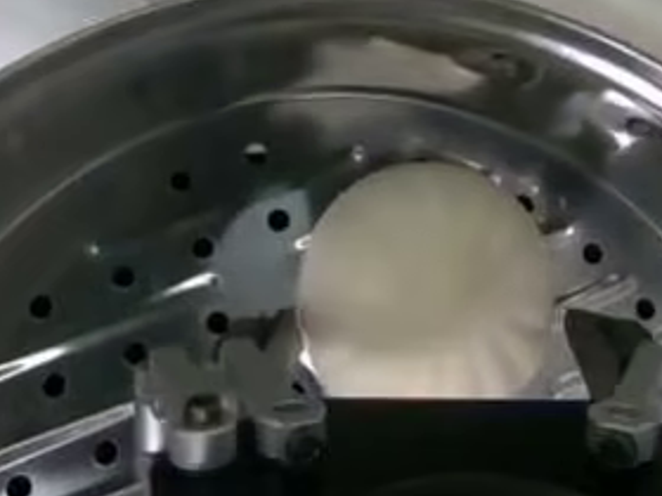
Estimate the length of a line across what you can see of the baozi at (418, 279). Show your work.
Real span ≈ 7.3 cm
Endpoints: (299, 279), (559, 279)
Span in pixels = 559 - 299 = 260 px
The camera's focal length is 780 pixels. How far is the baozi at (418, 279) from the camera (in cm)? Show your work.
Distance = focal length × real span / span in pixels = 780 × 7.3 / 260 = 21.9 cm
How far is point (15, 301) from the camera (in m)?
0.23
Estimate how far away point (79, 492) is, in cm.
21.8
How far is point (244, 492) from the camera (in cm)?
13.7
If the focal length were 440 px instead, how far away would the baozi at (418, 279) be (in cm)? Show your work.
Distance = focal length × real span / span in pixels = 440 × 7.3 / 260 = 12.4 cm
